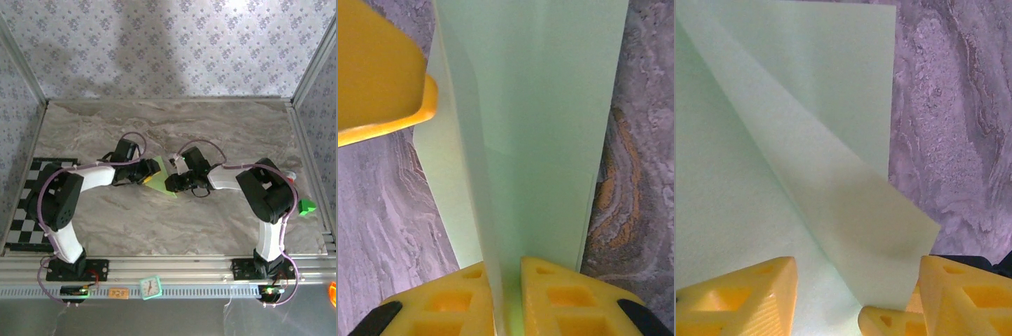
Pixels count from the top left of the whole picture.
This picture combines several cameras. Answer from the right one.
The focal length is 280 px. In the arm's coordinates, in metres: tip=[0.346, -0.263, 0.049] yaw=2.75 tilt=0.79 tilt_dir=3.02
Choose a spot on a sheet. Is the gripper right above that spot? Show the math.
Sheet: at (717, 182)
Spot straight below the gripper: (802, 238)
Error right in the picture ≈ -0.030 m
Error up in the picture ≈ 0.032 m
Picture right, in the arm's axes = (cos(yaw), sin(yaw)) = (cos(2.75), sin(2.75)) = (-0.924, 0.382)
Picture up, in the arm's axes = (-sin(yaw), cos(yaw)) = (-0.382, -0.924)
Move = error right · picture right + error up · picture up = -0.030 · (-0.924, 0.382) + 0.032 · (-0.382, -0.924) = (0.015, -0.041) m
New position = tip + move = (0.346, -0.263) + (0.015, -0.041) = (0.361, -0.304) m
Distance to move = √(0.015² + (-0.041)²) = 0.044 m
Lined up (within 0.02 m)? 0.044 ≥ 0.02, so no
